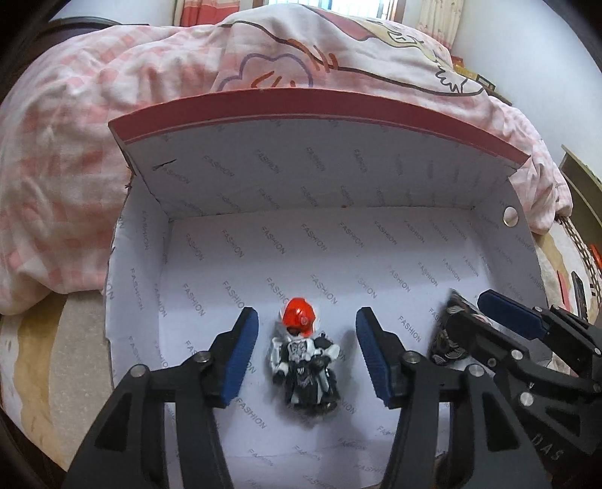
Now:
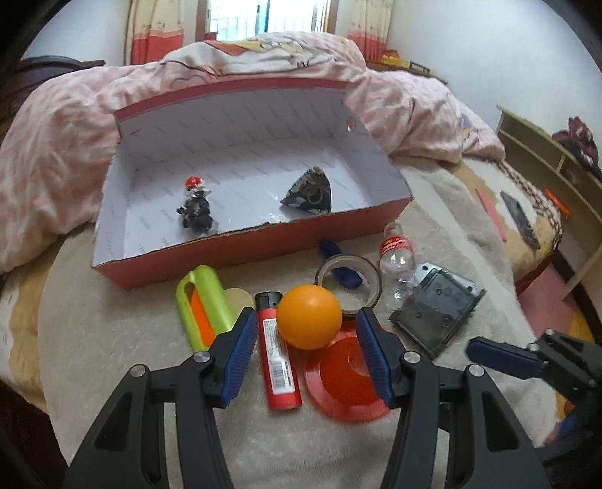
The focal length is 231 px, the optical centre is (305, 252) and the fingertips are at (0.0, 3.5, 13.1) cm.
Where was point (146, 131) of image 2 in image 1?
[188, 165]
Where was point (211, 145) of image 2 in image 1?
[312, 200]
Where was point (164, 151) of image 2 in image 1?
[224, 200]
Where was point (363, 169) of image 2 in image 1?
[506, 284]
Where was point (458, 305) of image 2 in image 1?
out of view
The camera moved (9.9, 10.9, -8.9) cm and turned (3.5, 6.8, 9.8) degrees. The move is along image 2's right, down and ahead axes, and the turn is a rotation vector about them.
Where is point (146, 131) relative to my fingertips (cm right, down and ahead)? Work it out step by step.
Same point in image 1: (188, 165)
Lens distortion: too large to triangulate
Estimated depth ≈ 18.8 cm
Right of the camera ≈ -17.9 cm
Down from the camera ≈ -13.6 cm
Offset = (right, down, depth) - fingertips = (-17.9, -13.6, 18.8) - (0.0, 3.5, 13.1) = (-17.9, -17.1, 5.7) cm
Between the fingers? no
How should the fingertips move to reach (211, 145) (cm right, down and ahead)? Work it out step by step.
Same point in image 1: (312, 200)
Lens distortion: too large to triangulate
Estimated depth ≈ 24.8 cm
Right of the camera ≈ -11.8 cm
Down from the camera ≈ -13.4 cm
Offset = (right, down, depth) - fingertips = (-11.8, -13.4, 24.8) - (0.0, 3.5, 13.1) = (-11.8, -16.9, 11.7) cm
Between the fingers? no
